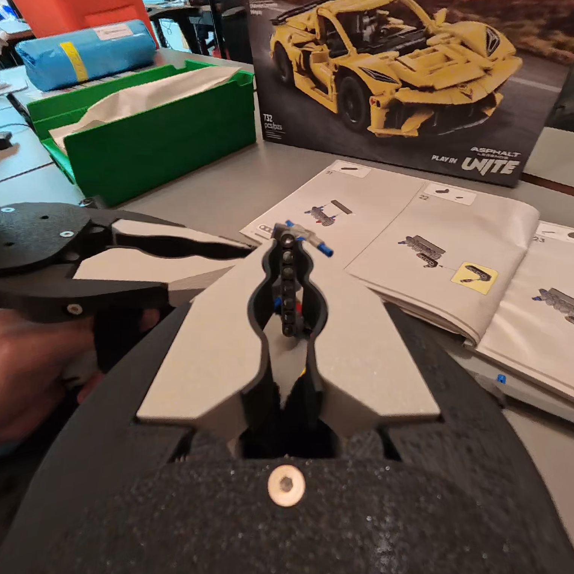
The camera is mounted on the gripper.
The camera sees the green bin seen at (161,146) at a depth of 0.41 metres.
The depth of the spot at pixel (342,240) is 0.32 metres.
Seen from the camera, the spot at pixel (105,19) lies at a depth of 0.99 metres.
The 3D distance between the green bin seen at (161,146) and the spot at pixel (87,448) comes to 0.44 metres.
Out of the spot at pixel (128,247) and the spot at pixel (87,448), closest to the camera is the spot at pixel (87,448).
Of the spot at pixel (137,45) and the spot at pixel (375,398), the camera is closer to the spot at pixel (375,398).
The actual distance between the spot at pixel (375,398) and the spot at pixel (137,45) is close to 1.28 metres.
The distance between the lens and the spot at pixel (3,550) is 0.05 metres.
